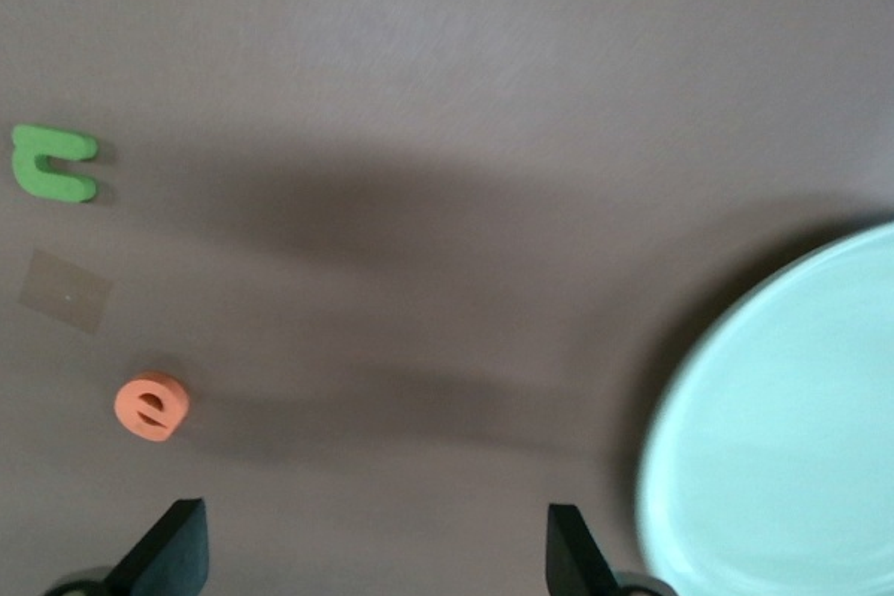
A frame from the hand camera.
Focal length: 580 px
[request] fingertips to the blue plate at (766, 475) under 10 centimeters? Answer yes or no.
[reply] No.
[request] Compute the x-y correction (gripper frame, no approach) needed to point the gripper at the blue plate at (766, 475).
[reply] Right 15.8 centimeters, down 2.1 centimeters.
